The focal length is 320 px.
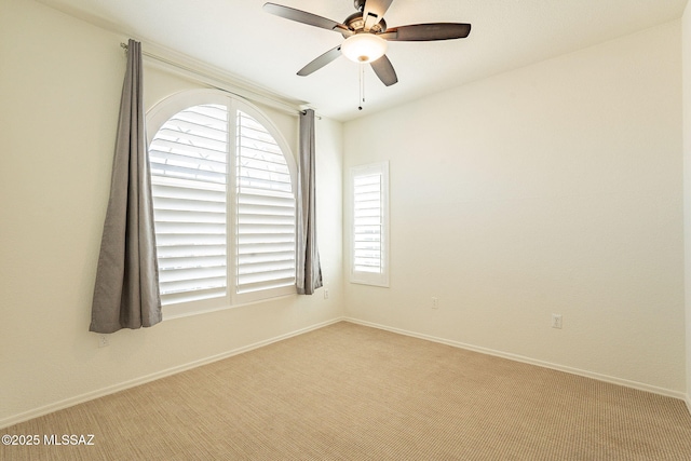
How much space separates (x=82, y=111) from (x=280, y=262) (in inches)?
88.0

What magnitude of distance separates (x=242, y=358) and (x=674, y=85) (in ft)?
14.4

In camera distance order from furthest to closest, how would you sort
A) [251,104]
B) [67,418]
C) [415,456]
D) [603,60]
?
[251,104] → [603,60] → [67,418] → [415,456]

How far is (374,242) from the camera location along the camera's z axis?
4262 millimetres

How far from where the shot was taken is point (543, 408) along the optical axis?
7.53 feet

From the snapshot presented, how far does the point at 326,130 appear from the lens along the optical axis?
446 cm

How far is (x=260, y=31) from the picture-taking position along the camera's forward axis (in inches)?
102

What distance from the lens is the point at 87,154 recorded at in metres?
2.49

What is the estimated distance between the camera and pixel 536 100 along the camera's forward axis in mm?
3066

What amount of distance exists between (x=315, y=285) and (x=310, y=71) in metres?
2.44

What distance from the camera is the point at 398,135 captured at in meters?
4.07

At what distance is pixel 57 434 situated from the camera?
2.04 metres

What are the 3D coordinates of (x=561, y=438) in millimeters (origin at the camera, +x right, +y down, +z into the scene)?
(1319, 1269, 1963)

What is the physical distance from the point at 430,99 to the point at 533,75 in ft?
3.51

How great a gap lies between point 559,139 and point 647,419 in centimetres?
223

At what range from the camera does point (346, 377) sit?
2818mm

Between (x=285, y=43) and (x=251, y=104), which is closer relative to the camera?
(x=285, y=43)

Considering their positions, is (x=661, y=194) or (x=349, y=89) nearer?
(x=661, y=194)

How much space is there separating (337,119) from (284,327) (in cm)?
290

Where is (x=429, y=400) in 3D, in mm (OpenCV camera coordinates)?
(631, 1278, 2430)

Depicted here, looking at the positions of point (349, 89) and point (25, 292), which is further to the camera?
point (349, 89)

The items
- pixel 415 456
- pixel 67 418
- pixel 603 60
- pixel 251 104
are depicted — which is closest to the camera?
pixel 415 456

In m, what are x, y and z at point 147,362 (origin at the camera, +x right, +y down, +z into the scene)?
(-1.70, 1.13, 2.76)
